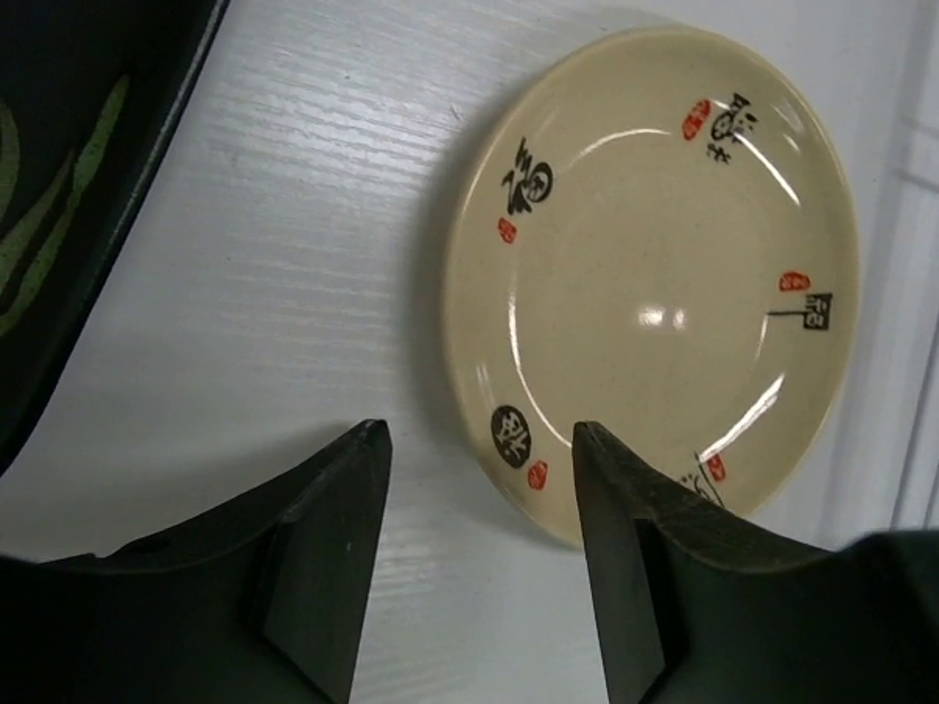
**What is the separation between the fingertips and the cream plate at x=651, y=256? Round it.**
about 8 cm

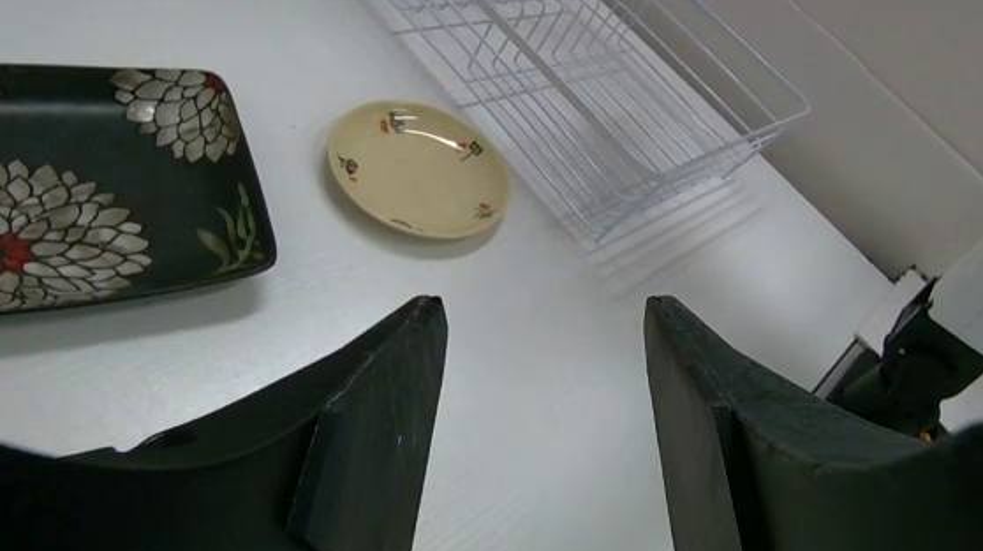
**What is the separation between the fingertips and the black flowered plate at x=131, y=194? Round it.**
about 40 cm

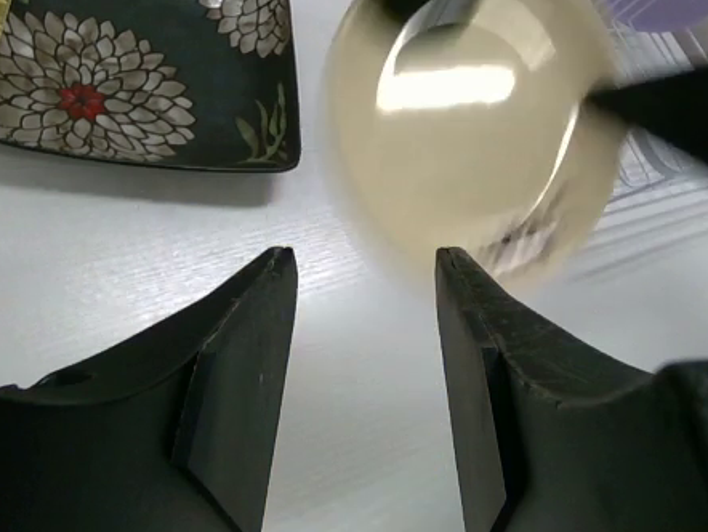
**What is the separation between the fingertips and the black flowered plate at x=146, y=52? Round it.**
about 35 cm

